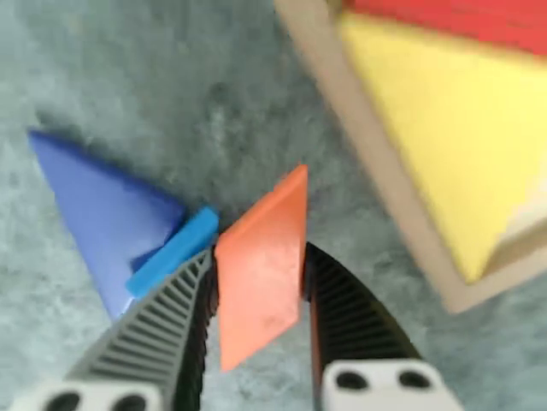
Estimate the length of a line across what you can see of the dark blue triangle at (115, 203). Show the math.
Real size ≈ 2.9 cm
Edge pixels: (67, 227), (154, 185)
Apparent size = √((154 − 67)² + (227 − 185)²) = 97 px
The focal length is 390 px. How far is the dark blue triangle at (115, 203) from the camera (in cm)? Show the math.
Depth = focal length × real size ÷ apparent size = 390 × 2.9 ÷ 97 = 11.7 cm
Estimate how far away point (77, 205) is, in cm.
11.5
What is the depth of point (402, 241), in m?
0.138
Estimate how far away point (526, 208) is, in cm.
13.0
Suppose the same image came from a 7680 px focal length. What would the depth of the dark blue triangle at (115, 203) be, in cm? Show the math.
Depth = focal length × real size ÷ apparent size = 7680 × 2.9 ÷ 97 = 229.6 cm
